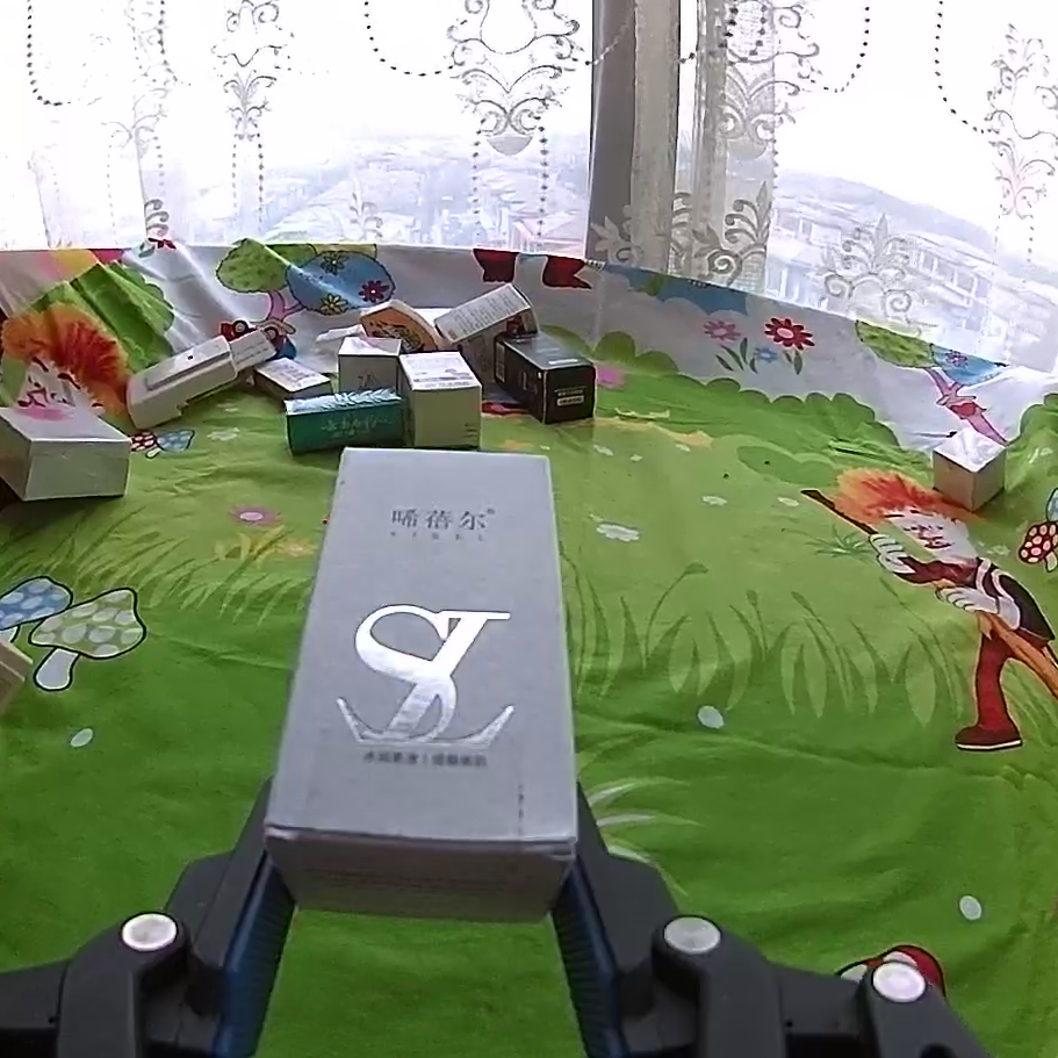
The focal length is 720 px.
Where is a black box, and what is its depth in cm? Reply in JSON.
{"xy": [539, 368], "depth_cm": 43.6}
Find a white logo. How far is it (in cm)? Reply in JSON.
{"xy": [429, 677], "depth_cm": 10.5}
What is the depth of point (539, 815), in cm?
9.0
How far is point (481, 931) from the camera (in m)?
0.186
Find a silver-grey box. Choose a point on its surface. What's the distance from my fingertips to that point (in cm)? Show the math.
Where the fingertips would meet: pixel (430, 808), depth ≈ 12.9 cm
Silver-grey box: pixel (423, 787), depth ≈ 9.3 cm
Ahead = object depth - fingertip depth = 9.3 - 12.9 = -3.6 cm
Right of the fingertips ≈ -0.1 cm
Down from the fingertips ≈ -1.3 cm
Total distance = √(ahead² + right² + down²) = √((-3.6)² + (-0.1)² + (-1.3)²) = 3.8 cm
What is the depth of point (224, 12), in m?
0.492
